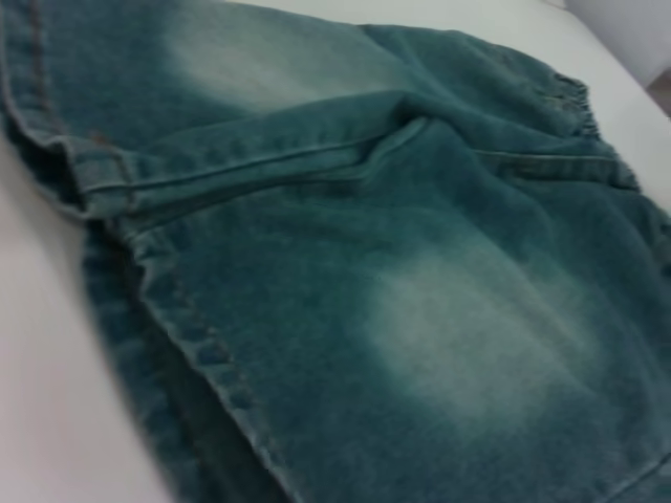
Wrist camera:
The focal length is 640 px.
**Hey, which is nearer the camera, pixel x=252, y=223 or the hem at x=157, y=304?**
The hem at x=157, y=304.

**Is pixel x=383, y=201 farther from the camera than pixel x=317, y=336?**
Yes.

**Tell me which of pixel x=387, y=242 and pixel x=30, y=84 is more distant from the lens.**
Pixel x=387, y=242.

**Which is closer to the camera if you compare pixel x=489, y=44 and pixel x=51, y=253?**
Pixel x=51, y=253.

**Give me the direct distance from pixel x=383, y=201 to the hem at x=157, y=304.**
5.8 inches.

